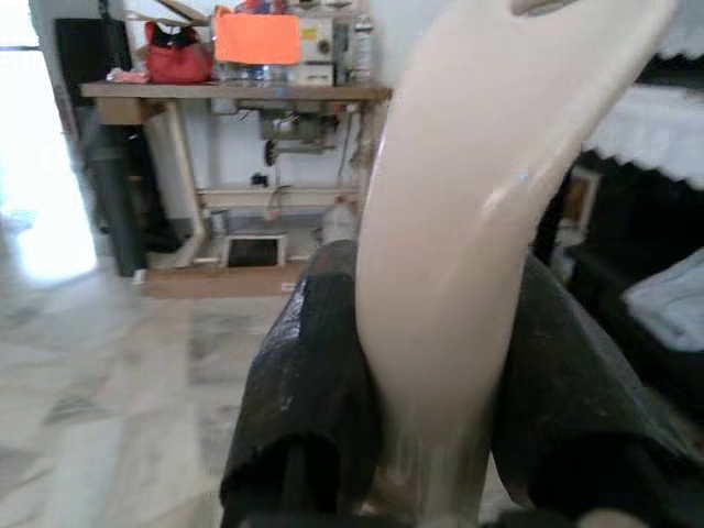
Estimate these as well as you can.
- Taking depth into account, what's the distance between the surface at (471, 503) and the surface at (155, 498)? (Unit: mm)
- About 1035 mm.
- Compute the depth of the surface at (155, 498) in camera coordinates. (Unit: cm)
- Maybe 90.4 cm.
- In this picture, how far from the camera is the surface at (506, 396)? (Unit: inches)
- It's about 2.4 in away.
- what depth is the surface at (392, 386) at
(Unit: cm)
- The depth is 6.0 cm.
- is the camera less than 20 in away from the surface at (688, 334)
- No
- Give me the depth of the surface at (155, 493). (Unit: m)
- Its depth is about 0.916 m.
